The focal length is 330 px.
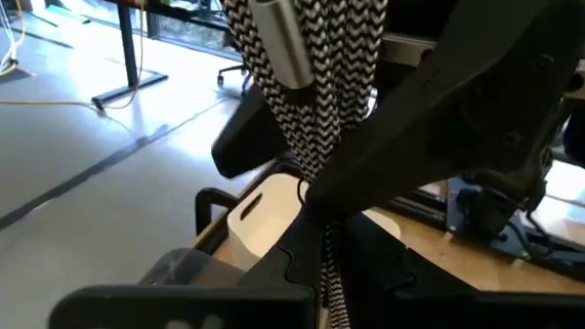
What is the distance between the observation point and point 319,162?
0.300 ft

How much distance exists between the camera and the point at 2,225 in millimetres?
1494

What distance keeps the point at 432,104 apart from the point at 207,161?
7.089 feet

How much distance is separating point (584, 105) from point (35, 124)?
9.234 ft

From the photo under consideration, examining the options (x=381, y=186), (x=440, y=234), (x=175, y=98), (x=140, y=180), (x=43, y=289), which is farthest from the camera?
(x=175, y=98)

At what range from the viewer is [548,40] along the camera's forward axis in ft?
0.29

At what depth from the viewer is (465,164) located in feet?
0.36

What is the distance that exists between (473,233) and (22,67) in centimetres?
374.6

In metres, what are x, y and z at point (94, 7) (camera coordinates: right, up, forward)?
(-2.465, 1.953, 4.041)

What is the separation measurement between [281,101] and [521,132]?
7.5 cm

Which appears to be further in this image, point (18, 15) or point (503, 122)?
point (18, 15)

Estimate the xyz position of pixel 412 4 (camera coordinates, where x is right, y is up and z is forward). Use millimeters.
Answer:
(45, 61, 125)

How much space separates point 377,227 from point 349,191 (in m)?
0.01

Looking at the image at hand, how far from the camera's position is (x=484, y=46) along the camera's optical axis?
0.09 metres

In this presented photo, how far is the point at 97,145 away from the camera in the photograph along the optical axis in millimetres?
2127

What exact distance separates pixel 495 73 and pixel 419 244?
1.584 feet

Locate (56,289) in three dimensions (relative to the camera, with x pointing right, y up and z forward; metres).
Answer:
(-0.930, -0.493, 1.286)

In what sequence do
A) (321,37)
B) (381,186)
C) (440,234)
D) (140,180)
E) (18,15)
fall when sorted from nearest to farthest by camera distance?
(321,37)
(381,186)
(440,234)
(140,180)
(18,15)

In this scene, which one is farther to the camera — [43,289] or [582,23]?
[43,289]

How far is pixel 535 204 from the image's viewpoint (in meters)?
0.49

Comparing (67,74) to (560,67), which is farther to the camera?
(67,74)

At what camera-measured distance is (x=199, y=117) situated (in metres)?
2.63

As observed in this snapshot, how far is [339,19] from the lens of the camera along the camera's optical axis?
72 mm
